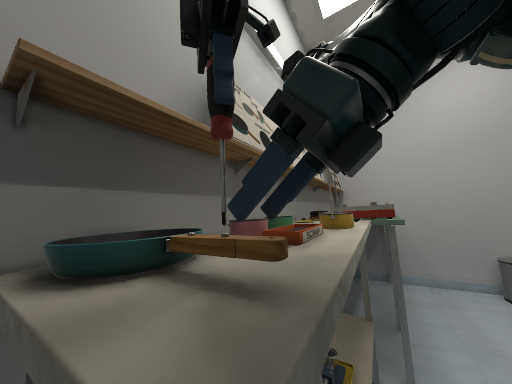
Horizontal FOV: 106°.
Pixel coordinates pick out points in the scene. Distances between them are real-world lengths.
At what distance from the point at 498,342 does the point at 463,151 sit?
1.713m

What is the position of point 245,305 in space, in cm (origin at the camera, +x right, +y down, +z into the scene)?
(-0.8, 8.8, 15.1)

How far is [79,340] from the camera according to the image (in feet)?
0.385

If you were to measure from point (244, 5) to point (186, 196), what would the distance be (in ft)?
1.637

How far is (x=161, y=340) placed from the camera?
0.113m

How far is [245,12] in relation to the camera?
205 mm

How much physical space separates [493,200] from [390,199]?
2.715 feet

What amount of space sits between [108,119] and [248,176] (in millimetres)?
440

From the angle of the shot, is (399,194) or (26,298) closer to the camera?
(26,298)

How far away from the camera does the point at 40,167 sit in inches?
13.63

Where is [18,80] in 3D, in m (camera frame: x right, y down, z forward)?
(-0.367, -0.172, 0.300)

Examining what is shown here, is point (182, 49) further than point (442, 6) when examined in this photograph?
Yes

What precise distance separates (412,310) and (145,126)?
7.546 ft

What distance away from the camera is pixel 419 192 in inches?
86.46

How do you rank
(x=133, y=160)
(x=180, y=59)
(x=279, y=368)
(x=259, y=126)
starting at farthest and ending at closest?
1. (x=259, y=126)
2. (x=180, y=59)
3. (x=133, y=160)
4. (x=279, y=368)

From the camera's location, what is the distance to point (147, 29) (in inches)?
21.71

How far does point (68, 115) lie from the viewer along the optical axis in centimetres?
38.6

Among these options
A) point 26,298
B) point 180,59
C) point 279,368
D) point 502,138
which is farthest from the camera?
point 502,138

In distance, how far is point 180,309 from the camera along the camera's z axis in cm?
15.0

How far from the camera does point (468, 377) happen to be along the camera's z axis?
0.992 meters

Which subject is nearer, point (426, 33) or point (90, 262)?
point (426, 33)

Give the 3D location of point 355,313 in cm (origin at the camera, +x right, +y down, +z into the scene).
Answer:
(84.5, 103.2, 165.0)

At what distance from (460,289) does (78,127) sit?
3110 mm
